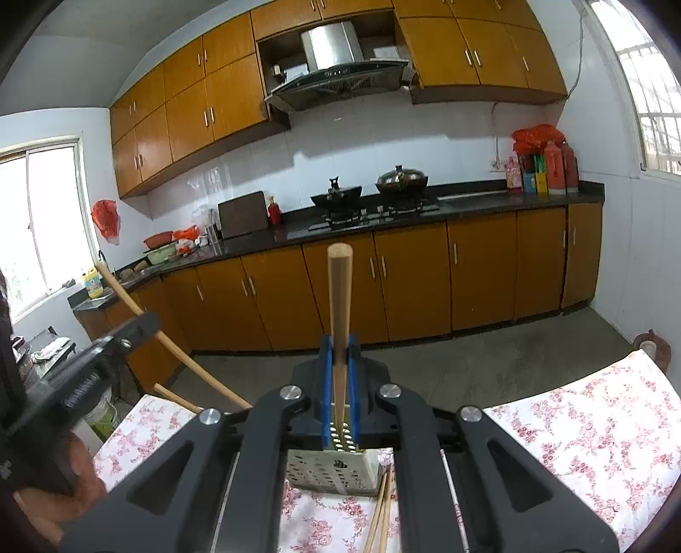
how much further is point <411, 148> than point <399, 249> from the cam
Give it in m. No need to be exact.
Answer: 0.3 meters.
how much further is point <472, 163> than point <482, 378> from the cam
Give it in m. No need to be exact.
Answer: 0.4 meters.
how much further is point <288, 116> than point <441, 260> from the cam
Give it in m. No need to be exact.
Answer: 0.3 meters.
Tell me the distance from the viewpoint to point <171, 415>. Give it in m. No need to be exact.
Answer: 0.4 meters.
Say how far point <411, 148> is from point <472, 163>. Give it in m. No need to be exact.
Answer: 0.4 meters.
I'm wondering how far point <399, 249> is from point <288, 116>. Give it in m. No need to be exact.
Answer: 1.3 meters.
